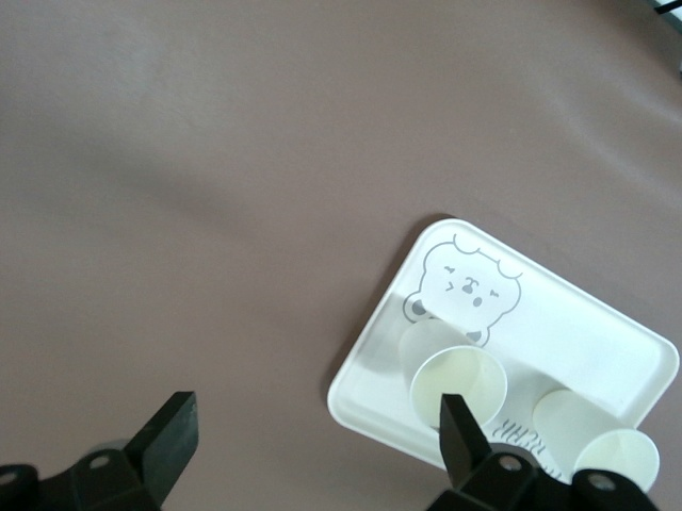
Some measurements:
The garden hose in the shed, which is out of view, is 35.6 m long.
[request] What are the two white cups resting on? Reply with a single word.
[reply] Tray
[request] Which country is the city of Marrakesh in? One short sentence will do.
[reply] Marrakesh is in Morocco.
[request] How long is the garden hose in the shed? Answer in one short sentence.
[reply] The garden hose is 35.6 m long.
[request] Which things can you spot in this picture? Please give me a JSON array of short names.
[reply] ["white tray with a bear drawing", "white cup", "white cup", "black gripper fingers", "brownish-grey surface"]
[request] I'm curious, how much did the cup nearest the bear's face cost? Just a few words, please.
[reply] Can't tell from the photo.
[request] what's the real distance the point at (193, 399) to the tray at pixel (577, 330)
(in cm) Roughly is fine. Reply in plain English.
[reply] Approximately 38 centimeters.
